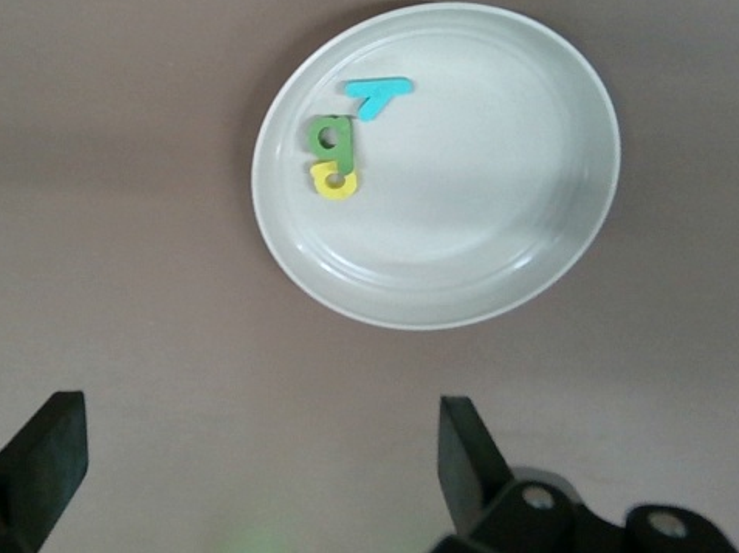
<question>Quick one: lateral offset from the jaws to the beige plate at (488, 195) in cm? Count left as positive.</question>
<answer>-11.9</answer>
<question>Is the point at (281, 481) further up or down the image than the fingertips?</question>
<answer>down</answer>
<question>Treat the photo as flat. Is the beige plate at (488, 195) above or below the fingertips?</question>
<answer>above</answer>
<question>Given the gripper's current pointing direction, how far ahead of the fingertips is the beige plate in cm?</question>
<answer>19.1</answer>
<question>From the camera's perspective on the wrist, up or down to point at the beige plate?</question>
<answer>up</answer>
